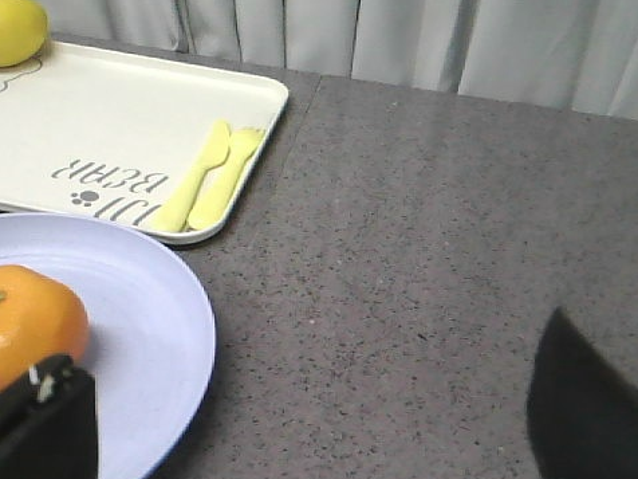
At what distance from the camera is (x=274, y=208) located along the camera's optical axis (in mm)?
496

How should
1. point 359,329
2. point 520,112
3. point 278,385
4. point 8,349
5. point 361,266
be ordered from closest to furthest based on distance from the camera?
point 8,349 → point 278,385 → point 359,329 → point 361,266 → point 520,112

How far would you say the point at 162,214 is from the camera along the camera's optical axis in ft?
1.52

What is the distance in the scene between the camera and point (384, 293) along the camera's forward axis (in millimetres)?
435

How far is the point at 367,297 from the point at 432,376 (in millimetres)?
70

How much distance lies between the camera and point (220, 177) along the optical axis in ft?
1.66

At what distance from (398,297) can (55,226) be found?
224 millimetres

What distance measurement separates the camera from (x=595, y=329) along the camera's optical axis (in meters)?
0.43

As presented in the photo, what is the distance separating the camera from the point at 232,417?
0.35 meters

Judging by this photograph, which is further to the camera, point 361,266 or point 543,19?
point 543,19

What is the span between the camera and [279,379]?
372 mm

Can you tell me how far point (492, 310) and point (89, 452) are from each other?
353mm

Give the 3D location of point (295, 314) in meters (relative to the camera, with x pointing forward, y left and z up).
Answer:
(0.412, 0.015, -0.047)

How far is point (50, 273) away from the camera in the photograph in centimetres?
40.7

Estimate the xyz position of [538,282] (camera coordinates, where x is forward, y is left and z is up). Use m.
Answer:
(0.459, -0.149, -0.029)

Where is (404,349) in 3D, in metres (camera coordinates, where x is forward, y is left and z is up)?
(0.397, -0.050, -0.065)

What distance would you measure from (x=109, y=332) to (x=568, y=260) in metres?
0.32

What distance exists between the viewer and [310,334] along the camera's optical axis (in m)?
0.40

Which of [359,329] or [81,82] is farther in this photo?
[81,82]

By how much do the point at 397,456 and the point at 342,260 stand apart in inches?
5.96

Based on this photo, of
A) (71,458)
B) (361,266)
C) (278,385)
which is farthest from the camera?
(361,266)

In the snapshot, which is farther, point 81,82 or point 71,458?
point 81,82

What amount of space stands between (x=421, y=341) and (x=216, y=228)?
0.510 ft
